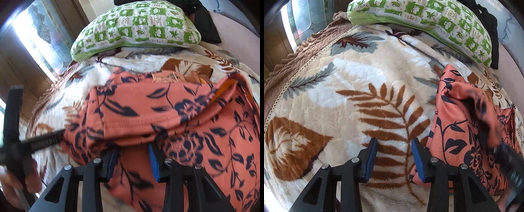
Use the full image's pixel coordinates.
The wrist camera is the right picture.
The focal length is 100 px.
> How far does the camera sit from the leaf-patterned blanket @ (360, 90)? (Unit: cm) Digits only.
15.0
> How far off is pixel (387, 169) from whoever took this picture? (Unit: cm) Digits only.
10.4
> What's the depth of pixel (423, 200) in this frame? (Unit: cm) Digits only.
8.8
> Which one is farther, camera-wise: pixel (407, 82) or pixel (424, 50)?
pixel (424, 50)
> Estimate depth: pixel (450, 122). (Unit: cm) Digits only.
10.4
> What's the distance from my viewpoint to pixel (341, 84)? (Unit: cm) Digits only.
15.0
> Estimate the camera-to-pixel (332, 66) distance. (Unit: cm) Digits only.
16.6
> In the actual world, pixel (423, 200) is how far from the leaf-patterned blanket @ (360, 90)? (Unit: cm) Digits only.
18.0
